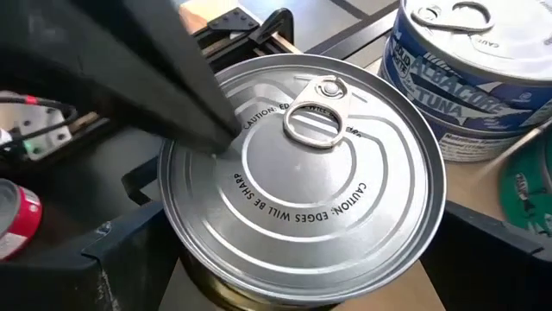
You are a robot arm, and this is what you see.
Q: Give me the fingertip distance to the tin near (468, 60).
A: 0.084 m
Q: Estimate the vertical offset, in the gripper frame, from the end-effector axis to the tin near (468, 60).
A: Up by 0.052 m
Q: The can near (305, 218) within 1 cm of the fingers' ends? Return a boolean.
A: False
